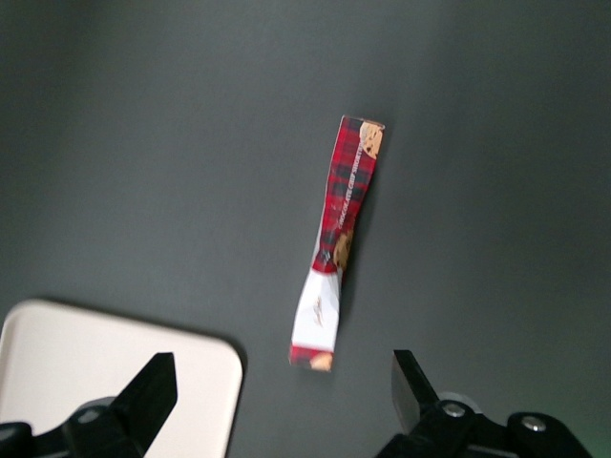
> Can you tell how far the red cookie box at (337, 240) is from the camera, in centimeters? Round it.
About 38 cm.
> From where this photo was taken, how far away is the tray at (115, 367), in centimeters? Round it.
I'd estimate 45 cm.
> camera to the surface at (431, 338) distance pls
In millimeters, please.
I'd say 443 mm.
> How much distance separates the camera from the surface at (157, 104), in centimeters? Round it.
It's 42 cm away.
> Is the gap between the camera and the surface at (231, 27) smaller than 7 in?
no
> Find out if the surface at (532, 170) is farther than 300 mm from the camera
yes
